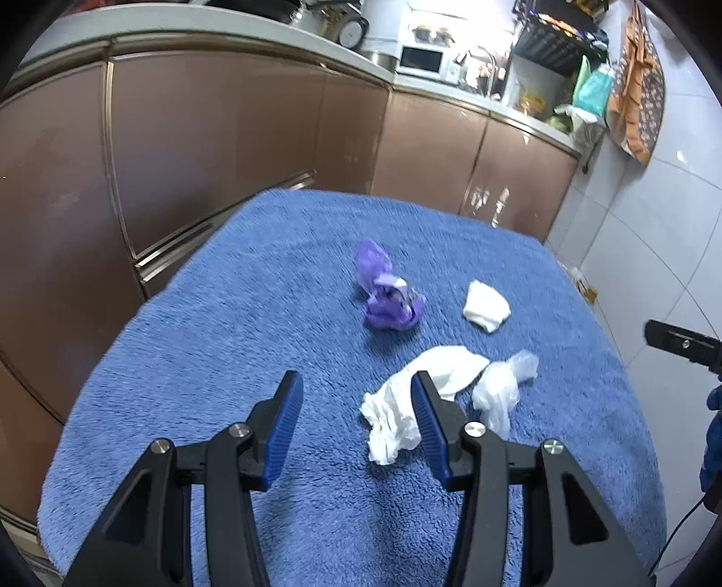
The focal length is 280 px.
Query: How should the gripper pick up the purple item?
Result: Close the fingers gently around its crumpled middle and lift it straight up.
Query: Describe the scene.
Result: A black gripper with blue-lined fingers faces a surface covered in blue fabric, where a few crumpled white items and a shiny purple one lie. Behind it is a kitchen with glossy brown cabinets and a light countertop. Pale tiles cover the wall on the right, where some items hang.
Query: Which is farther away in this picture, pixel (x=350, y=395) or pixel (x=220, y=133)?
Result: pixel (x=220, y=133)
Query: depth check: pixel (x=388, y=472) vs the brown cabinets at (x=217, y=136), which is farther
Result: brown cabinets at (x=217, y=136)
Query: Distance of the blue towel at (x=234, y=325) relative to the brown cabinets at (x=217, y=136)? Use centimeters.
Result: 35.6
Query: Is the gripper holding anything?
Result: No, its fingers are open.
